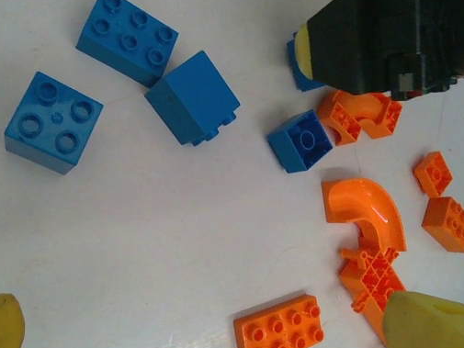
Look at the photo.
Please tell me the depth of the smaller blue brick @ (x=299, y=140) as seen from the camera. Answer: about 24.1cm
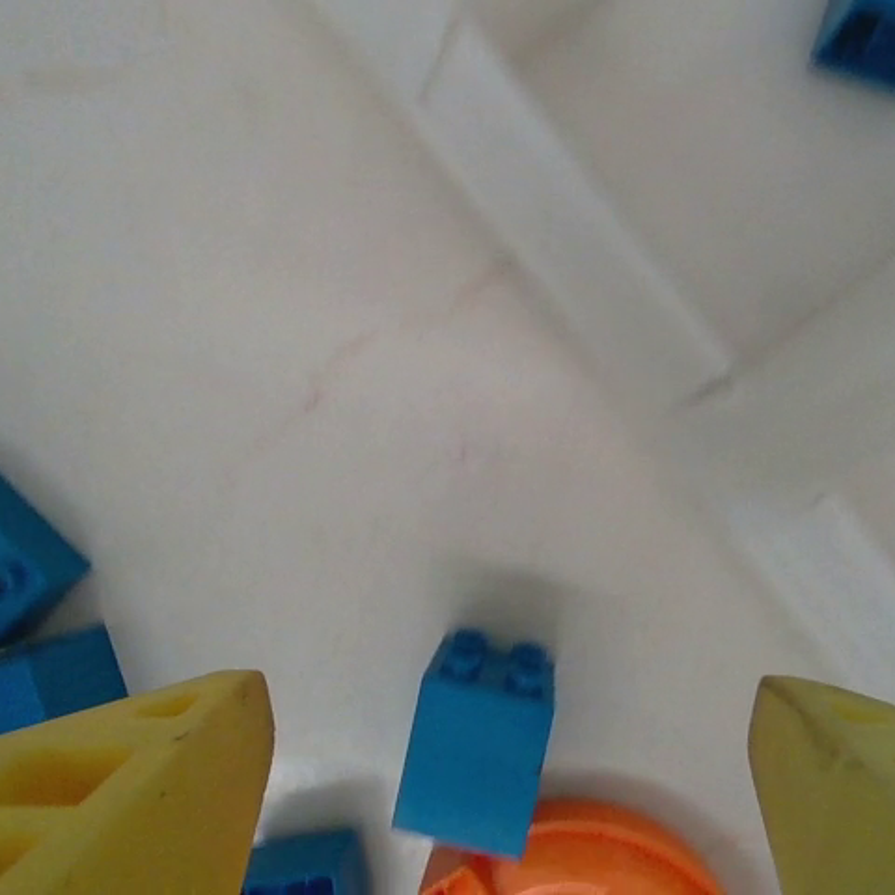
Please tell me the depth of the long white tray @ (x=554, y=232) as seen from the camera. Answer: about 15.6cm
